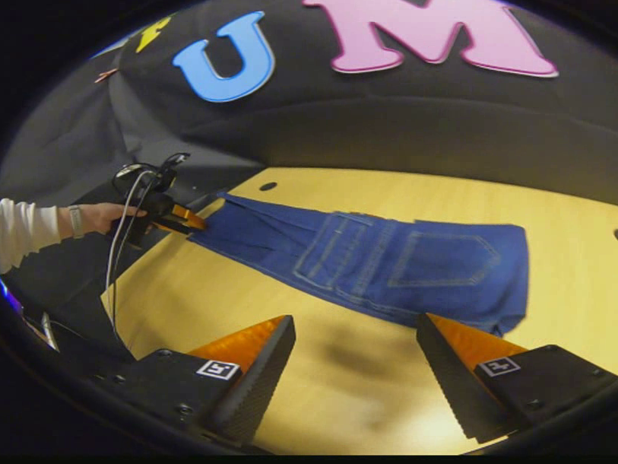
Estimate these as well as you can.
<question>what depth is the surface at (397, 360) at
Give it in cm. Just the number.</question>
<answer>23.0</answer>
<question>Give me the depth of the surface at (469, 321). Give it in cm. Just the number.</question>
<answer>21.9</answer>
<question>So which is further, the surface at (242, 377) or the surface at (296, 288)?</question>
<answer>surface at (296, 288)</answer>
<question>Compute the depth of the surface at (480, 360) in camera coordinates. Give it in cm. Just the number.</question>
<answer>7.2</answer>
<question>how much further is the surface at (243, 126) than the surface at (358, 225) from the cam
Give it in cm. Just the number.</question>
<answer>23.6</answer>
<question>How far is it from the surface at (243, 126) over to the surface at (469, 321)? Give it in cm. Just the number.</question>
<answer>74.3</answer>
